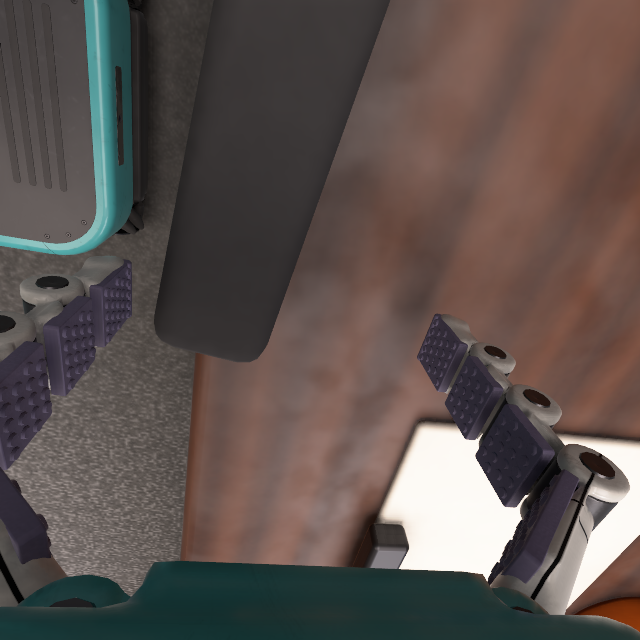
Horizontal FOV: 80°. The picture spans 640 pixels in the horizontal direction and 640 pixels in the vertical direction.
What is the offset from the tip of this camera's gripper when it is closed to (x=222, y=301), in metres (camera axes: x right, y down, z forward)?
(-0.022, -0.004, -0.014)

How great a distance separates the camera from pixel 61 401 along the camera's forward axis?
3.590 feet

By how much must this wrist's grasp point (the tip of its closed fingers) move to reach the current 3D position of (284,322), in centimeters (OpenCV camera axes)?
(-0.5, 0.4, 3.2)

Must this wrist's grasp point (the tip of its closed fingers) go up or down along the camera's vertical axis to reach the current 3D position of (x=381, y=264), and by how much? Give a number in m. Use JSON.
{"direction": "up", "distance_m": 0.022}

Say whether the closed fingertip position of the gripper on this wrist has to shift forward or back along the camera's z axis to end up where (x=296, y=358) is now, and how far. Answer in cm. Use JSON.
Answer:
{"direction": "forward", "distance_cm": 4.3}

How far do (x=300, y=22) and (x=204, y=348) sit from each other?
10.7 cm

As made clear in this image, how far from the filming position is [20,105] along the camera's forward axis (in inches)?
21.41

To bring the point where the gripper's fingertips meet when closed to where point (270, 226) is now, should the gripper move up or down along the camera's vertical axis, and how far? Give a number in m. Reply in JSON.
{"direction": "up", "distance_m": 0.028}

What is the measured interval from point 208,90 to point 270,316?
7.4 centimetres

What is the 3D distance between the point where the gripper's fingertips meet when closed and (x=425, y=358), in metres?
0.06

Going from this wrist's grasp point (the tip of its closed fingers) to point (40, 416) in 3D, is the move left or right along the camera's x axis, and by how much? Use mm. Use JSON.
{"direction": "left", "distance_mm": 55}

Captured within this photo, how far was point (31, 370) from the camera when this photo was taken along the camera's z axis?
82mm

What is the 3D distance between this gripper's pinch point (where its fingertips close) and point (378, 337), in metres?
0.06

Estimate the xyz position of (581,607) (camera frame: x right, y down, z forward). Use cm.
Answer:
(24.6, 27.1, 35.8)

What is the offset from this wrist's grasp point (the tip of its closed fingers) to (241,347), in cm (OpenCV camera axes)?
(-1.8, 1.3, -0.4)

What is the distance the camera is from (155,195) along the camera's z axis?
0.84 m

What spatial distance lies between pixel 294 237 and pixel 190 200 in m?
0.03

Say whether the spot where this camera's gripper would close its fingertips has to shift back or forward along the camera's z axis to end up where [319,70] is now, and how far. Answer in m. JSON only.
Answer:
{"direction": "back", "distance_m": 0.046}

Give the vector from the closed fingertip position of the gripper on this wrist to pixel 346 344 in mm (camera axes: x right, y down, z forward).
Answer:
(25, 15, 41)

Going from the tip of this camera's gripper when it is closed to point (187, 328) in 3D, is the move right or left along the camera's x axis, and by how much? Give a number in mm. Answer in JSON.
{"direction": "left", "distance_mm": 36}
